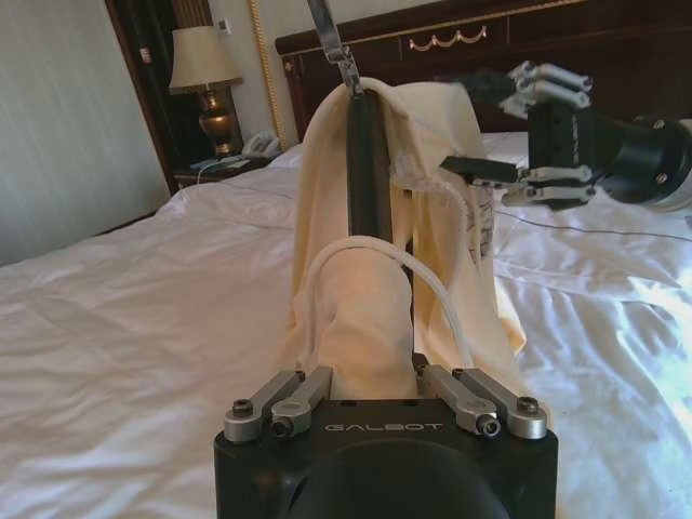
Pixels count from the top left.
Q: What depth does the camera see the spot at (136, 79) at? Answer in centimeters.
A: 335.4 cm
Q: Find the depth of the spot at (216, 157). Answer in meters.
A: 2.676 m
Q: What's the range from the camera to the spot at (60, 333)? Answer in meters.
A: 0.934 m
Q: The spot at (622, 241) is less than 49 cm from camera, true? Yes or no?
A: no
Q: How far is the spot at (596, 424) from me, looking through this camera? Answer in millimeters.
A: 540 mm
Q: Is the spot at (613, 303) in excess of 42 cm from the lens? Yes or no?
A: yes
